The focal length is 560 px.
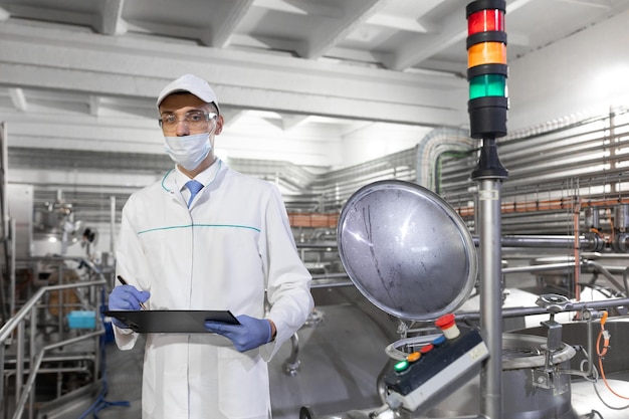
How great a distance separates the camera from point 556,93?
14.3ft

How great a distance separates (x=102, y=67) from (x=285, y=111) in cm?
147

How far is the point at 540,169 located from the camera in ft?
13.5

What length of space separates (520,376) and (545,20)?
3.79 meters

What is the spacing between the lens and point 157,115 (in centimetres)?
716

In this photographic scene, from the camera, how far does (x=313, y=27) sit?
14.2ft

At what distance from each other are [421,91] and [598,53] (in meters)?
1.60

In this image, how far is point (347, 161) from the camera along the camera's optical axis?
26.7 ft

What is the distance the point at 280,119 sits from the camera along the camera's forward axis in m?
7.58

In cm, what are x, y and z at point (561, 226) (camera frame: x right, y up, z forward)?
(172, -12, 389)

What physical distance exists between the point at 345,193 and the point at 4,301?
426cm

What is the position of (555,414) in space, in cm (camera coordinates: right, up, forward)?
(46, -39, 107)

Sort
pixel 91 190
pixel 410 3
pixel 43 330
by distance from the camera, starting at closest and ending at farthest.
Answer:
1. pixel 410 3
2. pixel 43 330
3. pixel 91 190

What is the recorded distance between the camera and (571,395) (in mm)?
1185

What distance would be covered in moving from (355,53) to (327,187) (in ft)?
9.78

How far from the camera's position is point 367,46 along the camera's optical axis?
486 centimetres

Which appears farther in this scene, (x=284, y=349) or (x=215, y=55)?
(x=215, y=55)

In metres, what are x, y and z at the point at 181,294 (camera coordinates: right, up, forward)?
(-0.26, -0.17, 1.10)

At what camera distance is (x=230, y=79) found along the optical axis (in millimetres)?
4453

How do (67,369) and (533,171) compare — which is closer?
(67,369)

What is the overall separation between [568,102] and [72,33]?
12.1 ft

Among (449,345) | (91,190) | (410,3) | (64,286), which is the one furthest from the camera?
(91,190)

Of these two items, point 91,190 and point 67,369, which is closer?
point 67,369
